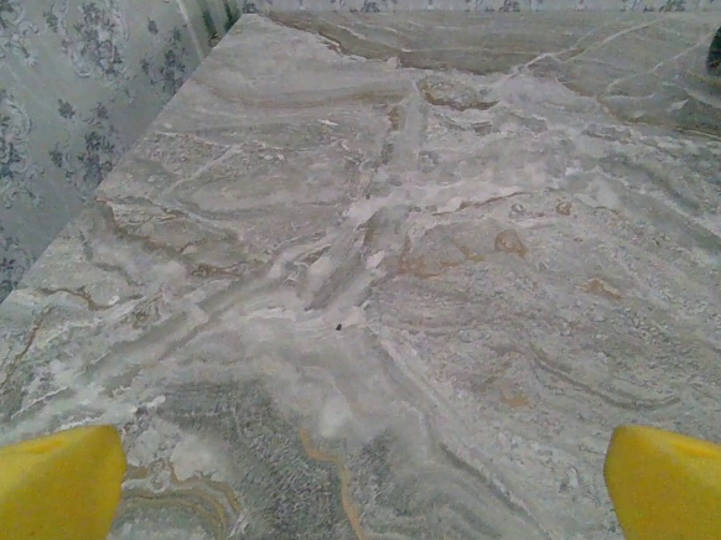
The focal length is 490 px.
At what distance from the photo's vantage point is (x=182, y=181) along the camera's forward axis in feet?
0.914

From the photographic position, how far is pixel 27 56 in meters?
0.296

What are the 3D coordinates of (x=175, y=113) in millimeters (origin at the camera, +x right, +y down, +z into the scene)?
(-125, -106, 326)

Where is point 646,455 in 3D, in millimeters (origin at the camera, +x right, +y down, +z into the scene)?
(48, 31, 81)

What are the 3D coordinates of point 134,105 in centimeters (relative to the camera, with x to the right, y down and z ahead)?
(-17.9, -13.0, 38.2)

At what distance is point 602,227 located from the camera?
21.9cm

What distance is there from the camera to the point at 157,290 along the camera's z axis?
0.229m

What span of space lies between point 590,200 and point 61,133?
33.1 cm

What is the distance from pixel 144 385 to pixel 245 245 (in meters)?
0.080

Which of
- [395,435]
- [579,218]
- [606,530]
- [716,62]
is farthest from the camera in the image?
[716,62]

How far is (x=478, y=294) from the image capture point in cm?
20.5

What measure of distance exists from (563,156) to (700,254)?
0.080 m

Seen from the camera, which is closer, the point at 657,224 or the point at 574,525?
the point at 574,525

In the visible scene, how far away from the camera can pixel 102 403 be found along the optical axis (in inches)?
7.69

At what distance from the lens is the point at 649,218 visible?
0.219m

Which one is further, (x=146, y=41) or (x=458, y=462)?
(x=146, y=41)

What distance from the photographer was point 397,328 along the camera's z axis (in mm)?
200

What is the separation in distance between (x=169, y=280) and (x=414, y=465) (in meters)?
0.143

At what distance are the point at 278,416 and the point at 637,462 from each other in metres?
0.129

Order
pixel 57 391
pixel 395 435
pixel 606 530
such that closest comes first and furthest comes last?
pixel 606 530
pixel 395 435
pixel 57 391

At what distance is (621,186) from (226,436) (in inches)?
8.27

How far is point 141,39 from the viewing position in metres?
0.383

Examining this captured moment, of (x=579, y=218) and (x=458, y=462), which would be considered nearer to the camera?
(x=458, y=462)
